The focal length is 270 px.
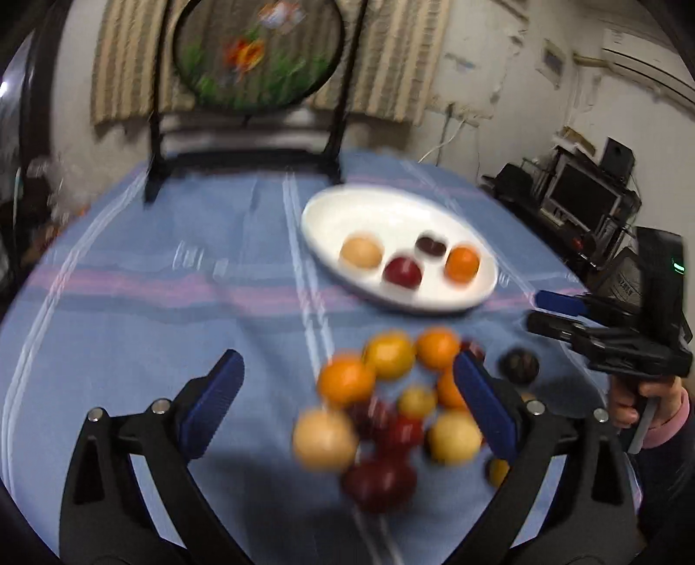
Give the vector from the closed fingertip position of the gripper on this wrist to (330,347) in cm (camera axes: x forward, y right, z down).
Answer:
(8.1, -1.3, 2.4)

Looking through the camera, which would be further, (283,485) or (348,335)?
(348,335)

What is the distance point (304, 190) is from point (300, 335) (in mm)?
301

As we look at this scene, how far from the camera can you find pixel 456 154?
3.885ft

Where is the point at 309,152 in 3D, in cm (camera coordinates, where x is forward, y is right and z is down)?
(45.7, -7.1, -23.0)

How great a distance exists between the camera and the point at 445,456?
0.133m

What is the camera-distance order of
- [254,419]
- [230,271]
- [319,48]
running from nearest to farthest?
1. [254,419]
2. [230,271]
3. [319,48]

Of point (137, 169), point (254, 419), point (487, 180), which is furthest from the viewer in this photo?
point (487, 180)

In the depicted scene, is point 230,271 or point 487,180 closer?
point 230,271

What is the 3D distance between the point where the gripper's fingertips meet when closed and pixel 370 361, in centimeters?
5.9

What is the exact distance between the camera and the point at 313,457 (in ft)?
0.406

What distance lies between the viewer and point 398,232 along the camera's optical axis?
37.2 cm

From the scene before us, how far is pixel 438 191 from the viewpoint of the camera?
0.531 meters

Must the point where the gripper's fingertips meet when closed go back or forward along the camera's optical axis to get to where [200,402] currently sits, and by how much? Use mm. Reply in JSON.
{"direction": "back", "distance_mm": 61}

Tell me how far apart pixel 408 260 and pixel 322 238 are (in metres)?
0.110

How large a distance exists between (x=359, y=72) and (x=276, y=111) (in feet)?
2.268

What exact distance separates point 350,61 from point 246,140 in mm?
720

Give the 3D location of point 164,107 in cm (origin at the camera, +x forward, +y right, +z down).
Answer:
(71.1, -72.7, -66.9)

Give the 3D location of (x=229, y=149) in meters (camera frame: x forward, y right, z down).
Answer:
(0.406, -0.212, -0.226)

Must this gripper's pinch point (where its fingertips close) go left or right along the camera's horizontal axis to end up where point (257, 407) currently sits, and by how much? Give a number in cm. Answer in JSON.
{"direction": "left", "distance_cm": 6.0}

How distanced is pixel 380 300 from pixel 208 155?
0.395 metres

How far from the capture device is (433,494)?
12.5cm

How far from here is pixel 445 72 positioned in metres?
0.904

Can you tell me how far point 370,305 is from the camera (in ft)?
0.835

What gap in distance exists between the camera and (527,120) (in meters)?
1.085

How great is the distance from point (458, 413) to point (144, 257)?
33.8cm

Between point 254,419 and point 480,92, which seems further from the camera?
point 480,92
